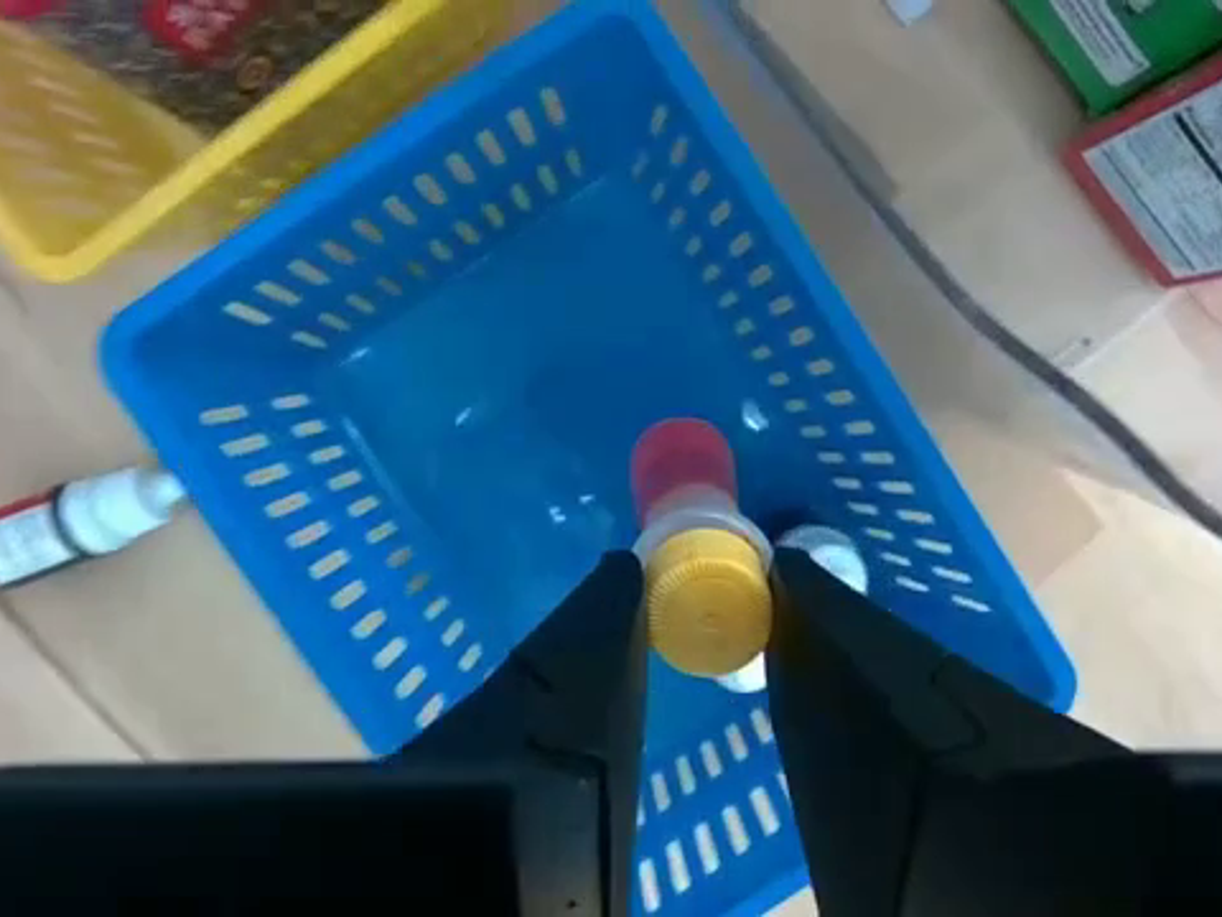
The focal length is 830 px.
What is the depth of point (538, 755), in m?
0.059
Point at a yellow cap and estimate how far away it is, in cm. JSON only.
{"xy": [709, 607], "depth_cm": 10.0}
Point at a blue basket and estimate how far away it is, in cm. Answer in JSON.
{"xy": [418, 408], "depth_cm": 19.6}
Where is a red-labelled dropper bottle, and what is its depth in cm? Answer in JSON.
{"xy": [67, 526], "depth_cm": 18.1}
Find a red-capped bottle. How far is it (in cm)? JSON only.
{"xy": [681, 469], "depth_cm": 14.5}
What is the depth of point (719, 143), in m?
0.140
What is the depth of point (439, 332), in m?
0.195
